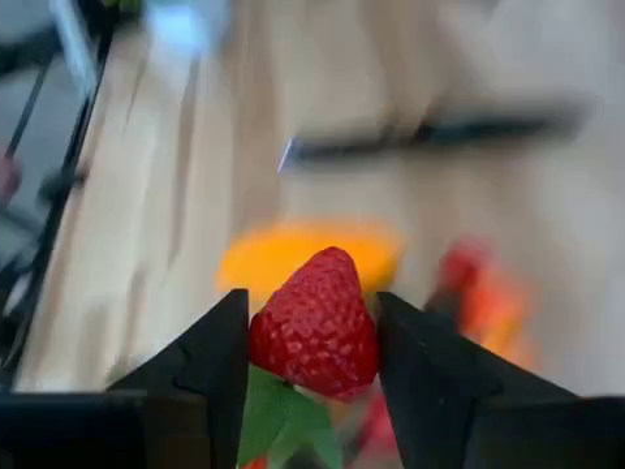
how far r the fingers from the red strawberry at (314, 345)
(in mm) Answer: About 21 mm
